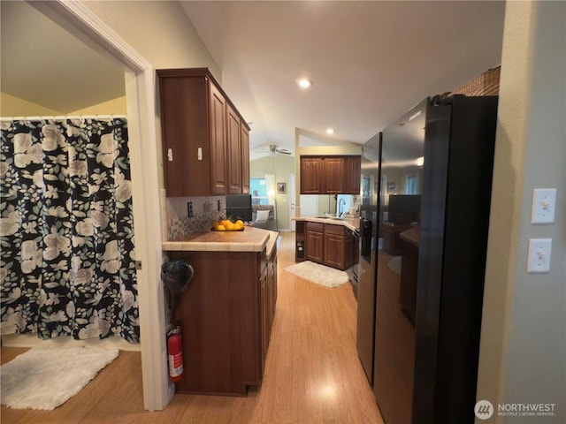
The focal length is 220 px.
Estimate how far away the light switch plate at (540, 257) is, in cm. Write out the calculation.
Endpoints: (540, 238), (538, 273)
Physical span ≈ 11.9 cm
Apparent span = √((540 - 538)² + (273 - 238)²) = 35 px
Depth = focal length · physical span / apparent span = 220 · 11.9 / 35 = 74.8 cm
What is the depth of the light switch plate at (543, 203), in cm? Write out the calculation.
Endpoints: (545, 188), (542, 224)
Physical span ≈ 12.0 cm
Apparent span = √((545 - 542)² + (224 - 188)²) = 36 px
Depth = focal length · physical span / apparent span = 220 · 12.0 / 36 = 73.3 cm
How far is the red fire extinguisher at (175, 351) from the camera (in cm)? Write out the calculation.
Endpoints: (173, 327), (176, 382)
Physical span ≈ 36.4 cm
Apparent span = √((176 - 173)² + (382 - 327)²) = 55 px
Depth = focal length · physical span / apparent span = 220 · 36.4 / 55 = 145.6 cm
